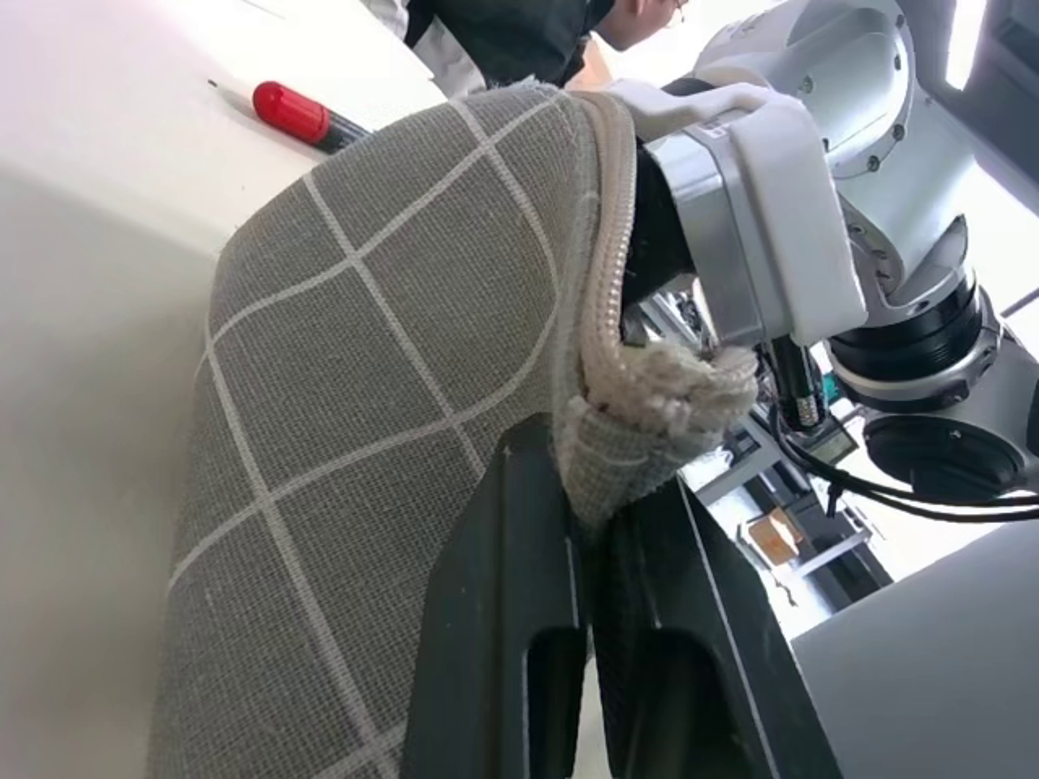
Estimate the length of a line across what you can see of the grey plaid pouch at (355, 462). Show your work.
Real size ≈ 10.9 cm
Endpoints: (164, 660), (634, 175)
Size in pixels = √((634 - 164)² + (660 - 175)²) = 675 px
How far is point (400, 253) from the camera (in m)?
0.130
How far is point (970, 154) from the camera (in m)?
0.192
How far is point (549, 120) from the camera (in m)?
0.122
